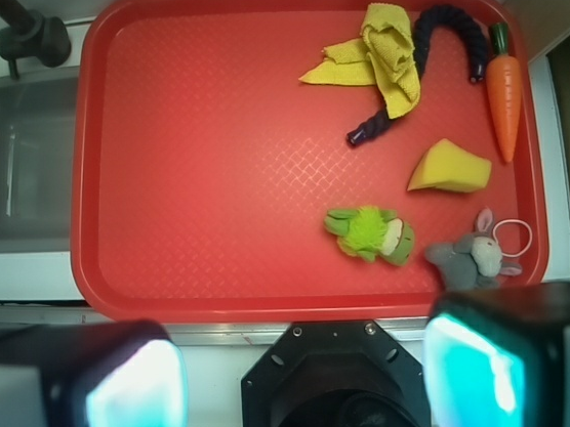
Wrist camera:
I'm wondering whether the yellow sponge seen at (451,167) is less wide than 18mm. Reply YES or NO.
NO
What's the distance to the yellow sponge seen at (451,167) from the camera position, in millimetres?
281mm
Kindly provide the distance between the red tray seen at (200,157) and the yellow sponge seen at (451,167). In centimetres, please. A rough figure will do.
22cm
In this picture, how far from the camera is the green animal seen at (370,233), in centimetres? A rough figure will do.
27cm
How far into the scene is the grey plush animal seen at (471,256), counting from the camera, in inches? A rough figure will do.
11in
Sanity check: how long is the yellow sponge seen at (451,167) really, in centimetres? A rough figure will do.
6cm
